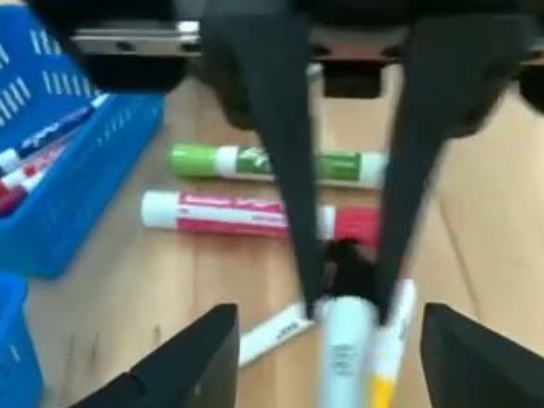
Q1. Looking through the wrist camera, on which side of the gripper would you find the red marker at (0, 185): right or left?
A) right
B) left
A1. B

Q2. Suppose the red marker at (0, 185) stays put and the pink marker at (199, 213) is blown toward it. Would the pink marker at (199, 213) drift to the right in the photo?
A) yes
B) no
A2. B

